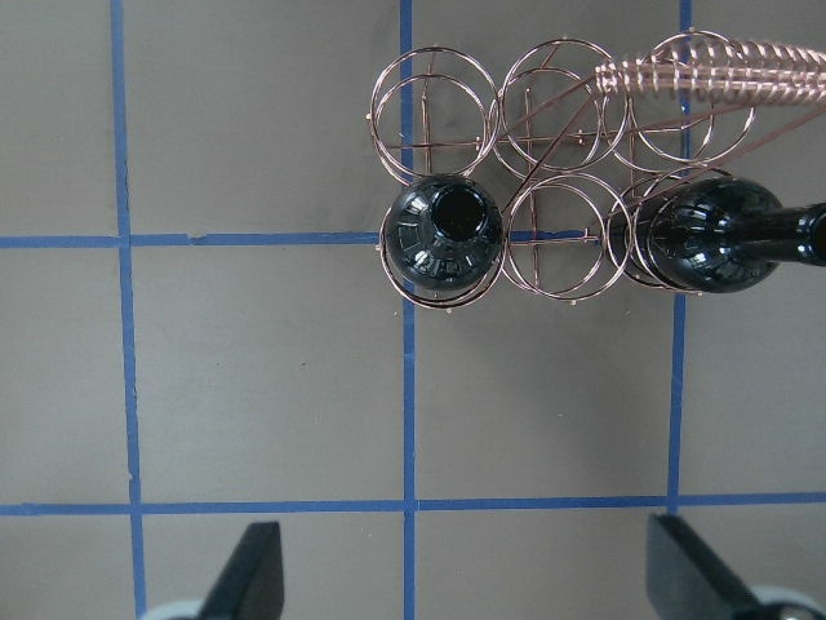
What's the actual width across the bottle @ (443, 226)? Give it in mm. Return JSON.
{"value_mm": 71}
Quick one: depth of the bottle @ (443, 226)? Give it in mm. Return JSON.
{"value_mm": 263}
